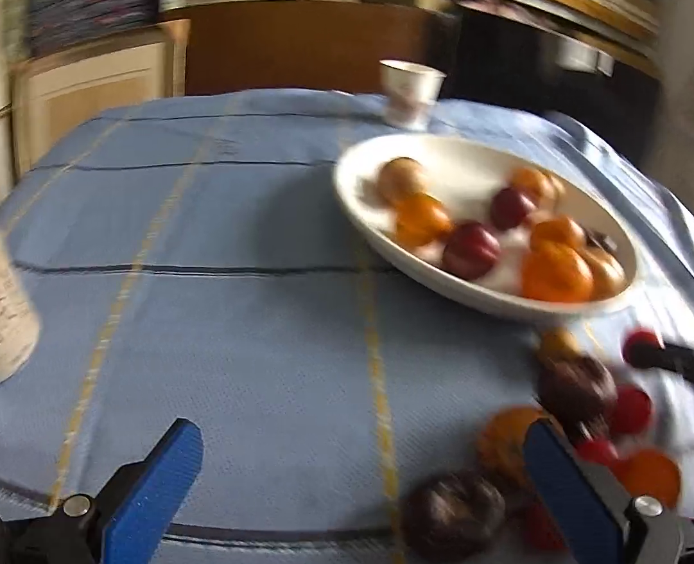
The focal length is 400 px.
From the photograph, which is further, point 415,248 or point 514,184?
point 514,184

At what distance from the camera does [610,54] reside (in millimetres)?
1107

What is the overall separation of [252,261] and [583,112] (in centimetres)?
149.5

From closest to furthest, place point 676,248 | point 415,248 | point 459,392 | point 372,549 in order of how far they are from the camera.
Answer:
1. point 372,549
2. point 459,392
3. point 415,248
4. point 676,248

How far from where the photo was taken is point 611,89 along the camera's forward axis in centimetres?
115.2

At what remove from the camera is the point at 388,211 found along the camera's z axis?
310mm

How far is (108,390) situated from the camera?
0.18 metres

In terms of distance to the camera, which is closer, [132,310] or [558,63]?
[132,310]

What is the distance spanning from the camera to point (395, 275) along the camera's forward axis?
263mm

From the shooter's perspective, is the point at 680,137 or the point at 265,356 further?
the point at 680,137

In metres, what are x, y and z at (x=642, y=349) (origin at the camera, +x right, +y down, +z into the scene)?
(0.182, 0.038, 0.191)

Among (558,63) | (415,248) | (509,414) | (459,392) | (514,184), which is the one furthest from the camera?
(558,63)

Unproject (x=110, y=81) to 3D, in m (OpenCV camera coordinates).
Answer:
(-0.767, -0.664, 0.992)

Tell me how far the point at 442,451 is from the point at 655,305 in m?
0.26

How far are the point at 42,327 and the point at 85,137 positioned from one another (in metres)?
0.35

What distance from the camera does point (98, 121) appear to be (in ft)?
1.55

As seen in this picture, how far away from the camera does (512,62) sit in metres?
1.11

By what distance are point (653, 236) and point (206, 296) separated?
0.46 metres

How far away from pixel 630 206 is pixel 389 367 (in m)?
0.41

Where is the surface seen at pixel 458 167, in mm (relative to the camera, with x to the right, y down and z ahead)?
(112, -118, 383)

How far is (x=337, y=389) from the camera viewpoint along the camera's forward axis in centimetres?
19.4

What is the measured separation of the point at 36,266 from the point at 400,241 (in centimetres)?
28.0

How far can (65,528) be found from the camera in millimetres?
52
